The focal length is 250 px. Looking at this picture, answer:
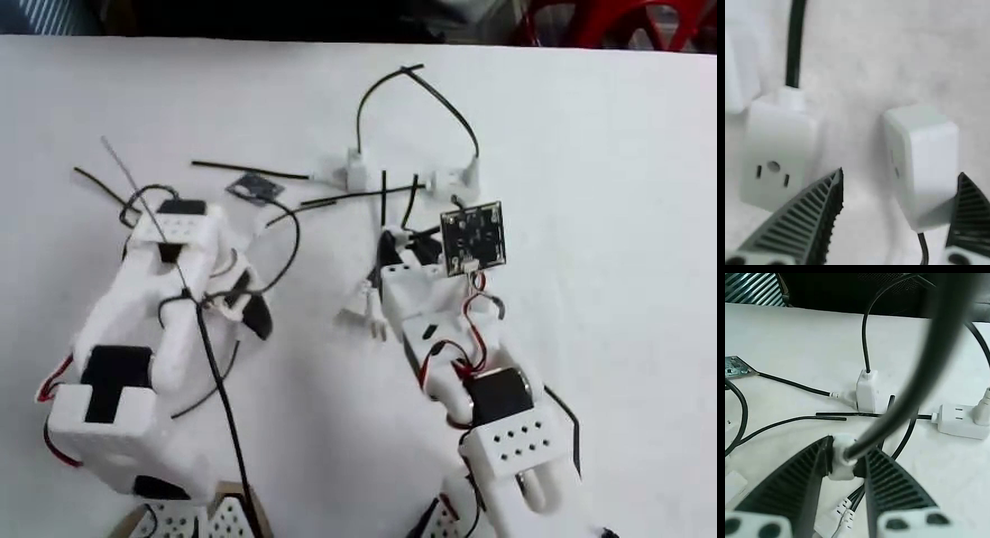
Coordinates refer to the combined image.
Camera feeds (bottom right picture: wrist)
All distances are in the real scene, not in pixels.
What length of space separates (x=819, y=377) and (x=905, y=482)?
26.4cm

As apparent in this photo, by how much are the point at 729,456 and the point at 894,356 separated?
244 mm

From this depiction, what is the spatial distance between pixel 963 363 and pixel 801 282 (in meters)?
0.347

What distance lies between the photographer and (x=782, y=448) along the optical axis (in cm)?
27.8

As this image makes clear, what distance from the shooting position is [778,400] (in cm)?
32.5

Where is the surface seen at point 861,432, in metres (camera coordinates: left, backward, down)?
(-0.004, -0.280, 0.030)

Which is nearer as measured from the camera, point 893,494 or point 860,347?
point 893,494

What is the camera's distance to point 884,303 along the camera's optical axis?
46.7 cm

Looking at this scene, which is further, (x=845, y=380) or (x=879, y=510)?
(x=845, y=380)

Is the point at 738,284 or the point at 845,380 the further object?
the point at 738,284

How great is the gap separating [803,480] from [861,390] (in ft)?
0.579

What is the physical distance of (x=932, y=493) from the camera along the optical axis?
0.764ft

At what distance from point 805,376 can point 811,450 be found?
0.243m

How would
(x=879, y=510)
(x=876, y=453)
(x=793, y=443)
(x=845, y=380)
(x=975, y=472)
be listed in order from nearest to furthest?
(x=879, y=510) < (x=876, y=453) < (x=975, y=472) < (x=793, y=443) < (x=845, y=380)

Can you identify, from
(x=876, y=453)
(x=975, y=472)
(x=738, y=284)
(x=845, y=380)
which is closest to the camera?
(x=876, y=453)

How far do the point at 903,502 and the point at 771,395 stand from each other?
0.281m

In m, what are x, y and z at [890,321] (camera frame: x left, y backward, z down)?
(-0.054, -0.409, -0.136)

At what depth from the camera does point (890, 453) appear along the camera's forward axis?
25.9 cm

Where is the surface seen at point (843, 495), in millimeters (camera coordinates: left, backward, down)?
(13, -237, 84)

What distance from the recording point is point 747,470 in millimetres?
264

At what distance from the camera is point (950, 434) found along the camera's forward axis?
10.54 inches

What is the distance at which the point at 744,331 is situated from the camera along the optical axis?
0.435 meters

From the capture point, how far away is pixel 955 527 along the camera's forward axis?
76 mm
